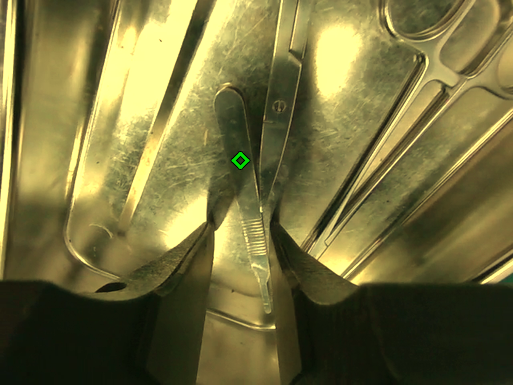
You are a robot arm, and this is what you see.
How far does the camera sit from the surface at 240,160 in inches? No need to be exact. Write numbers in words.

five inches

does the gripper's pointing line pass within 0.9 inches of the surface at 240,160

no

